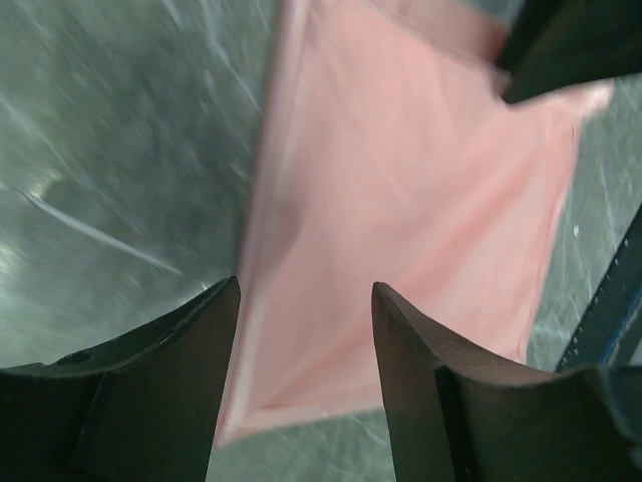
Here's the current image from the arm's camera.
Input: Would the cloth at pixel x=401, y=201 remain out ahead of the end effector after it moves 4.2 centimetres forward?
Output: yes
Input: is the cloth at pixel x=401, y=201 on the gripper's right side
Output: yes
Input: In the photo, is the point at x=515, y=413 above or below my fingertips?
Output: below
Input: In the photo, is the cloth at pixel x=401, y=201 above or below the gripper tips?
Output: above
